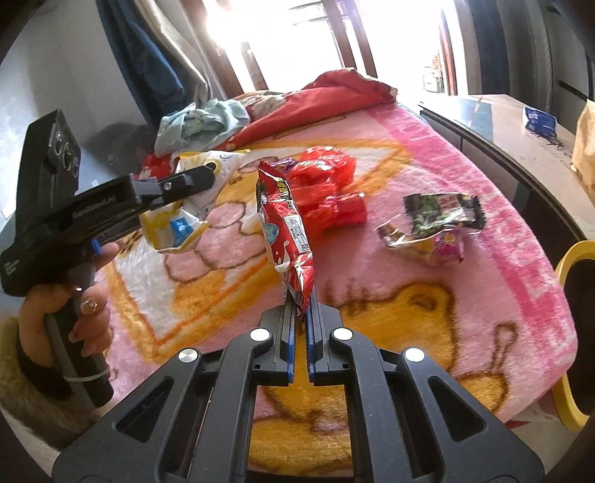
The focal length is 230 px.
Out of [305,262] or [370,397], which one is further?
[305,262]

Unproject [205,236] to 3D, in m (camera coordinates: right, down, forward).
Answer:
(-0.127, 0.000, 0.298)

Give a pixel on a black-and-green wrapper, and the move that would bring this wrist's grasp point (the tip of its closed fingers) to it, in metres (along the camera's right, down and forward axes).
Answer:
(443, 212), offset (0.135, -0.059, 0.054)

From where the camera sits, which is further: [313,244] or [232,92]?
[232,92]

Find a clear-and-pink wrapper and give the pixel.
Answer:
(431, 242)

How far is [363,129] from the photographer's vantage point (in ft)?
1.229

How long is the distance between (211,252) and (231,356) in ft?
0.727

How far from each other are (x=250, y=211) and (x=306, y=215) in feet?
0.418

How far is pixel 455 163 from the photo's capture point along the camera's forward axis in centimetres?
23.8

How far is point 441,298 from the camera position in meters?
0.146

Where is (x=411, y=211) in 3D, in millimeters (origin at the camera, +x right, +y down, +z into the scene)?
(109, -24, 201)

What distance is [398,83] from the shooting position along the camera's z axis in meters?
2.082

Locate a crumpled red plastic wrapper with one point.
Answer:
[327, 186]

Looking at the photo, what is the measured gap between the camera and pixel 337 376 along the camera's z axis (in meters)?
0.067

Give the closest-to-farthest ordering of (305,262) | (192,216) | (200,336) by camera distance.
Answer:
1. (305,262)
2. (192,216)
3. (200,336)

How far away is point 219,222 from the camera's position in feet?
1.016

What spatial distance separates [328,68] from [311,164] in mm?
1565

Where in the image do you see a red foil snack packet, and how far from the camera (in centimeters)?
(285, 227), 12.5 centimeters

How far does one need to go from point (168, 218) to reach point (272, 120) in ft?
1.362

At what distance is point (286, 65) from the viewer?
4.128 ft

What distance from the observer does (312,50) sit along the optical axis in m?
1.187
